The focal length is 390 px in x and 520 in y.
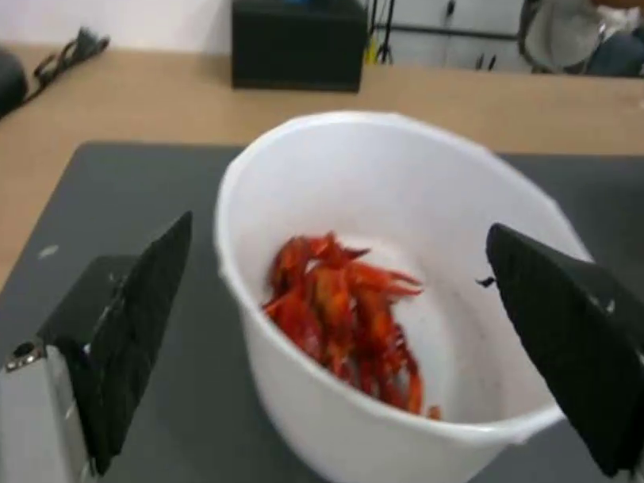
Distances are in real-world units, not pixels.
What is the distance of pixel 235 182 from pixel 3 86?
1.317 feet

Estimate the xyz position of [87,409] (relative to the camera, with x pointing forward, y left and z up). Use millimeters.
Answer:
(78, 49, -26)

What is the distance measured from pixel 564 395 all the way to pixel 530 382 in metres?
0.163

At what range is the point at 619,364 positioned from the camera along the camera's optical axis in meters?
0.080

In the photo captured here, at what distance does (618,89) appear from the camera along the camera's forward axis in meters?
0.822

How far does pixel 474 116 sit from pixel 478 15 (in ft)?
9.538

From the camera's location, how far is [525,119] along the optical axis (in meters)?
0.649

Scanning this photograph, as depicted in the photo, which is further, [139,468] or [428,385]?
[428,385]

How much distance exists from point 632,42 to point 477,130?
1.789 m

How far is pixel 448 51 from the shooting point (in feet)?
10.309

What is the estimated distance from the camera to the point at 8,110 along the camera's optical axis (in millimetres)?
459

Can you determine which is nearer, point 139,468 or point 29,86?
point 139,468

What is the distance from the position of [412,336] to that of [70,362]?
0.893 ft

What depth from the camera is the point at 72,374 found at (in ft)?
0.248

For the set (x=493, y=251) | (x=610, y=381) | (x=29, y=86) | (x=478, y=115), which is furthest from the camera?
(x=478, y=115)

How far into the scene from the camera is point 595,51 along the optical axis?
6.355ft

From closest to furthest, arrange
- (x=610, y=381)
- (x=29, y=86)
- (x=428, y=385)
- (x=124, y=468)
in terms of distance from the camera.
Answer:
1. (x=610, y=381)
2. (x=124, y=468)
3. (x=428, y=385)
4. (x=29, y=86)

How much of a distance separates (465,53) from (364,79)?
2.900 m

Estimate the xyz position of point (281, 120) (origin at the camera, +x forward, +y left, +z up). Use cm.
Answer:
(53.5, 5.8, 12.7)

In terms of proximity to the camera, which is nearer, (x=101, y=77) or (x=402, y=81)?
(x=101, y=77)

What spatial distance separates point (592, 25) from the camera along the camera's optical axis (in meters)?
1.903

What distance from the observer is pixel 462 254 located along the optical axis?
0.325 m

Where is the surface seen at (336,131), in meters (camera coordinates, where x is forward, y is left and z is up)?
(0.335, -0.012, 0.072)
